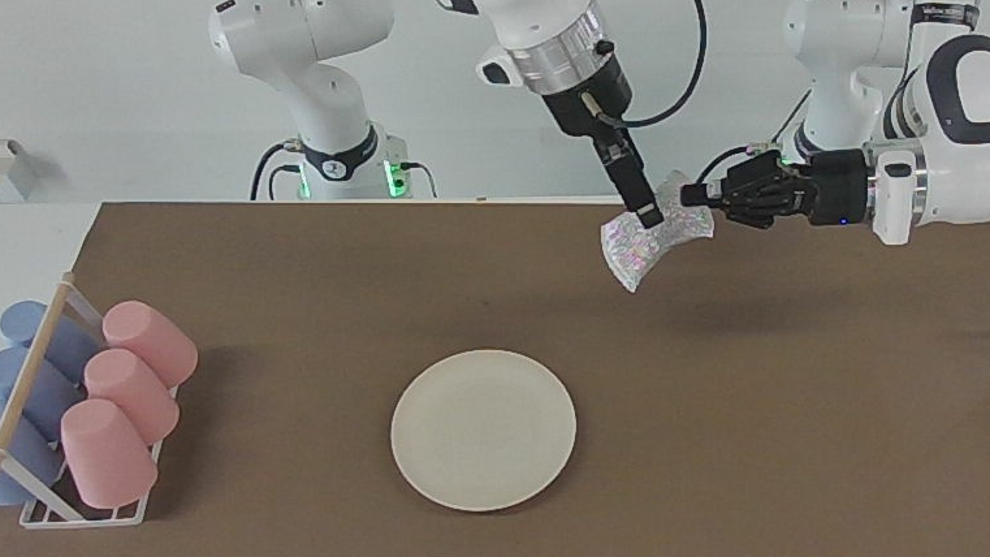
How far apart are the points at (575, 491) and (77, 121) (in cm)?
159.8
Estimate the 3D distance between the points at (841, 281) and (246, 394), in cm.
83.4
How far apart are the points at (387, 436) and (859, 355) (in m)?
0.632
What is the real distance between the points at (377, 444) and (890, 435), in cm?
64.6
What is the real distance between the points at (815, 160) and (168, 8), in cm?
145.2
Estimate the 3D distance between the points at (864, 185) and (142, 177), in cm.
181.4
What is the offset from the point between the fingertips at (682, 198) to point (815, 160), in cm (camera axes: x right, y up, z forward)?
12.5, 2.9, -4.0
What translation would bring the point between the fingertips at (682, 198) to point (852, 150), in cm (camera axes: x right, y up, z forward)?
16.5, 4.2, -3.1
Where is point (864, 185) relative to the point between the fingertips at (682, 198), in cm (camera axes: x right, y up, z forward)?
17.5, 0.6, -3.5
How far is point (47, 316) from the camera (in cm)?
88.4
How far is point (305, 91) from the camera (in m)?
1.162
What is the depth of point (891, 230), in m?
0.735
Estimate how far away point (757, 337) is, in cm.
110.5
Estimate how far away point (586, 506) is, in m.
0.951
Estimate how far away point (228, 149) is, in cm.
190.6
